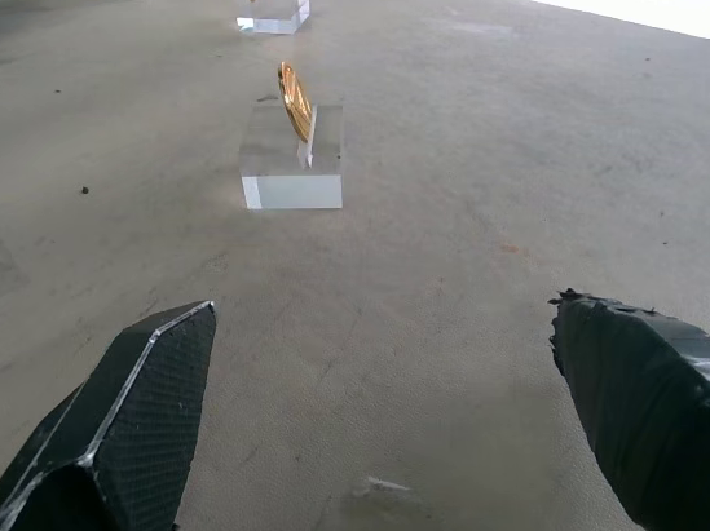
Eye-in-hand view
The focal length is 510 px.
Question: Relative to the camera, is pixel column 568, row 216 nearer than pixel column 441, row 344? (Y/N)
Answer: N

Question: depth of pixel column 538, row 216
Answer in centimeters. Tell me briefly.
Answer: Its depth is about 15.9 centimeters.

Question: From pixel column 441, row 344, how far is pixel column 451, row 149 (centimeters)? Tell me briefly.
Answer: The distance is about 8.9 centimeters.

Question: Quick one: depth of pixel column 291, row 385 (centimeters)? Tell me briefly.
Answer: Maybe 11.4 centimeters.

